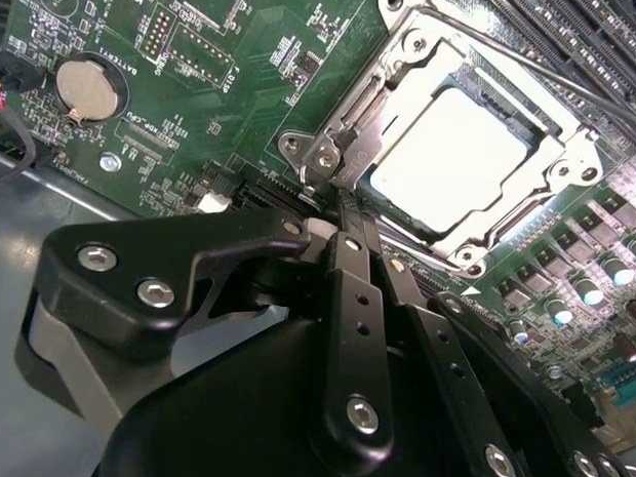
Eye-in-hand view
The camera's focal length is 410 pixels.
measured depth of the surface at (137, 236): 8.0 cm.
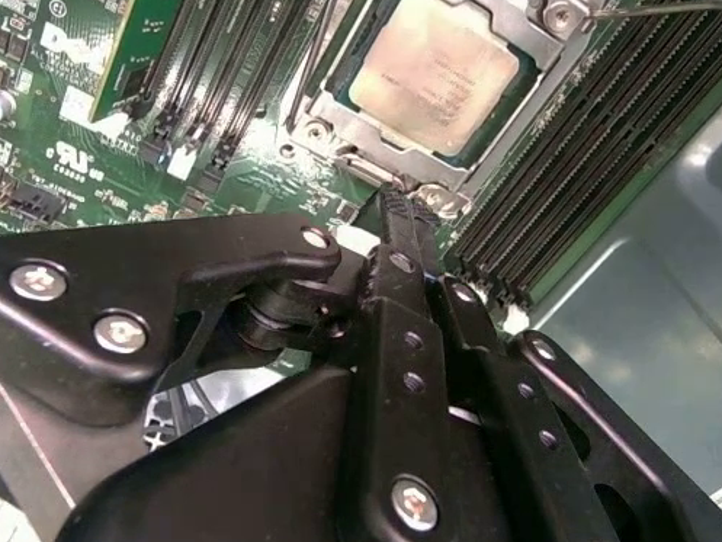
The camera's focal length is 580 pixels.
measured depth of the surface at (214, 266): 9.0 cm.
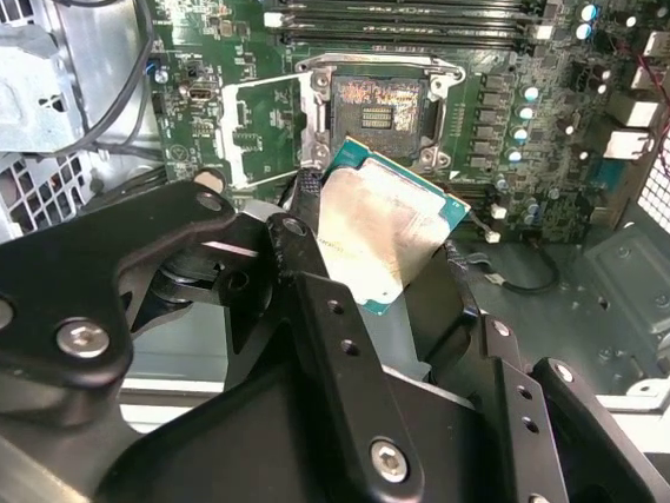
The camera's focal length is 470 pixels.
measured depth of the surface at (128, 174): 34.7 cm.
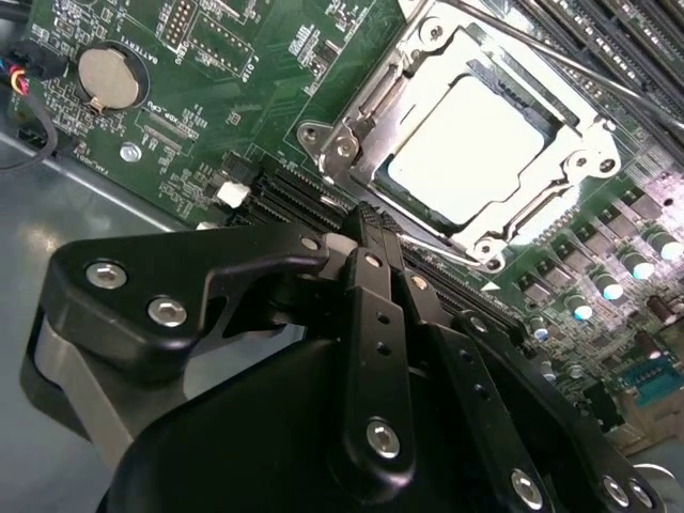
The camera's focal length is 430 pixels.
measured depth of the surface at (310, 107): 14.8 cm.
